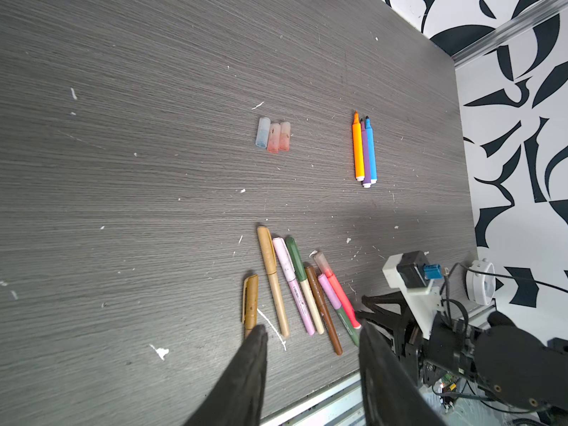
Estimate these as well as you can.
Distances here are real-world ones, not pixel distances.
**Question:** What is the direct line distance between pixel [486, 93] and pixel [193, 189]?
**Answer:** Around 88.7 cm.

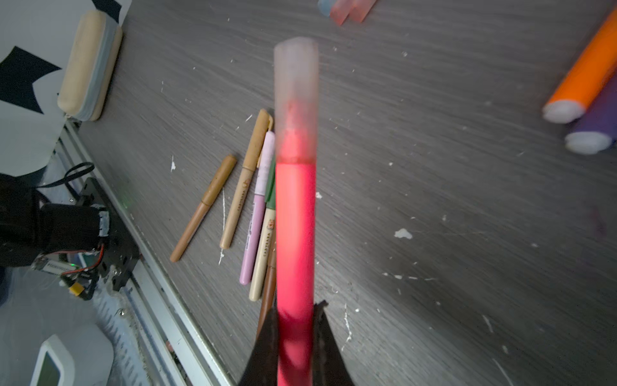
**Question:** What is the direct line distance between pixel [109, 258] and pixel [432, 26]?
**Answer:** Around 44.3 cm.

